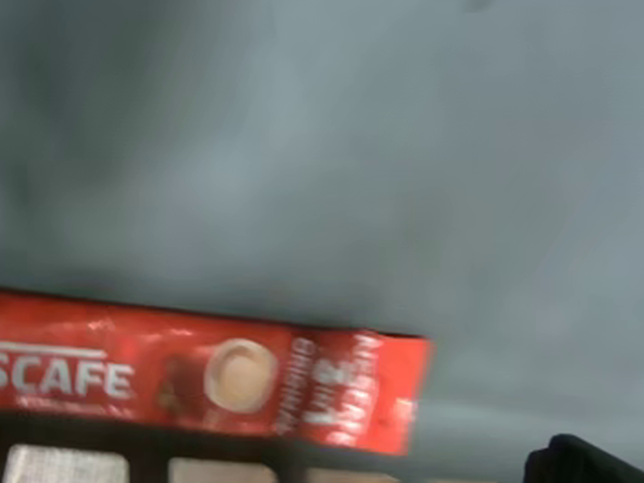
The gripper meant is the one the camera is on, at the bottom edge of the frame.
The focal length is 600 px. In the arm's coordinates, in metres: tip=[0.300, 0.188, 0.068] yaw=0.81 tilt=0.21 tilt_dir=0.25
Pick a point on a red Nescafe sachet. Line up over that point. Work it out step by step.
Red Nescafe sachet: pixel (72, 374)
Going straight down, the gripper lands at: (220, 285)
Error right in the image ≈ -0.034 m
Error up in the image ≈ -0.012 m
Image right, in the arm's axes = (cos(yaw), sin(yaw)) = (cos(0.81), sin(0.81)) = (0.689, 0.724)
Image up, in the arm's axes = (-sin(yaw), cos(yaw)) = (-0.724, 0.689)
Move = error right × image right + error up × image up = -0.034 × (0.689, 0.724) + (-0.012) × (-0.724, 0.689) = (-0.015, -0.033) m
Target = tip + move = (0.300, 0.188) + (-0.015, -0.033) = (0.285, 0.155) m
Length of the move = √((-0.015)² + (-0.033)²) = 0.036 m
Lined up already (within 0.02 m)? 0.036 ≥ 0.02, so no
